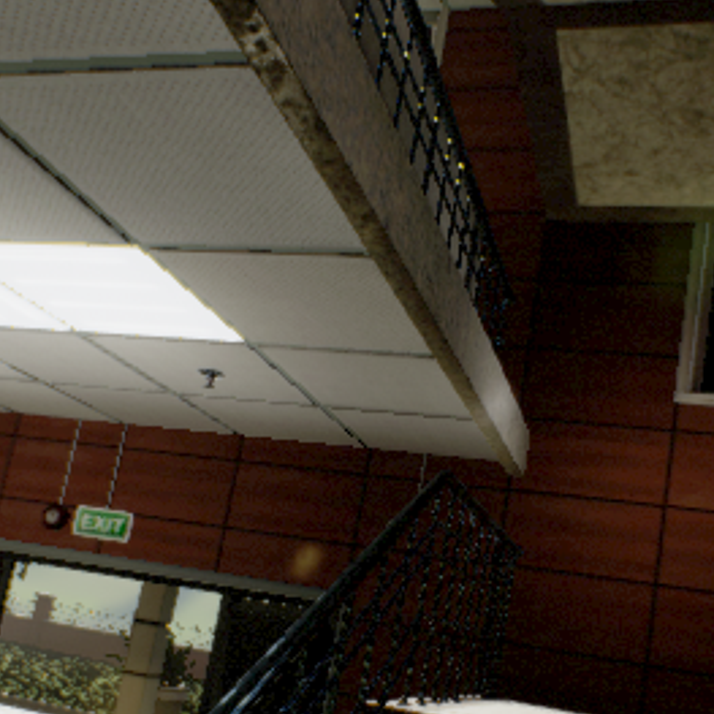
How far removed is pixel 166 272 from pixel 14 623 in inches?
1369

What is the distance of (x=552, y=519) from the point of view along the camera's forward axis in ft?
18.1

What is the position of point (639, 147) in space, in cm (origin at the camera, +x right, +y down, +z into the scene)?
(167, -119, 531)

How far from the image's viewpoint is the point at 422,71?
13.9ft

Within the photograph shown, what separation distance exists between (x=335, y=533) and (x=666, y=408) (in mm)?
2365

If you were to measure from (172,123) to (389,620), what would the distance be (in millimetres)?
3937

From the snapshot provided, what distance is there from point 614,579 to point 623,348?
1.54m

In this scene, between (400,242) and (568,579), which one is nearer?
(400,242)

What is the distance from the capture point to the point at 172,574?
6.20m

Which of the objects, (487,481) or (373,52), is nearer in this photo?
(373,52)

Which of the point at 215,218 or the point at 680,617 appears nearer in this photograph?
the point at 215,218

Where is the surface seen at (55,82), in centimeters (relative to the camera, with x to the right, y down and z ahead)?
(-80, -71, 250)

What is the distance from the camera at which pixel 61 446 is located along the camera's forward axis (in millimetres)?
6913

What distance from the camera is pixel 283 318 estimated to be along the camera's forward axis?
3907 millimetres

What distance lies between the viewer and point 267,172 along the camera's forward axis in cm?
273

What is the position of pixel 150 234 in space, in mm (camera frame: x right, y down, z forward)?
(-749, -419, 3323)

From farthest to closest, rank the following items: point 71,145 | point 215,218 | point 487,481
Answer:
point 487,481
point 215,218
point 71,145

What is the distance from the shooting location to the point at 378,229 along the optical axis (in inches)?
108

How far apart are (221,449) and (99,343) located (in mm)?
1871

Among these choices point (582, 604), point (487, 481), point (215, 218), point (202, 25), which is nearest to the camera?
point (202, 25)

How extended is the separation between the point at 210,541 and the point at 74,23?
178 inches

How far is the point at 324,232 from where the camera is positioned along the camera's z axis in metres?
3.03

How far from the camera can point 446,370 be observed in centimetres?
389
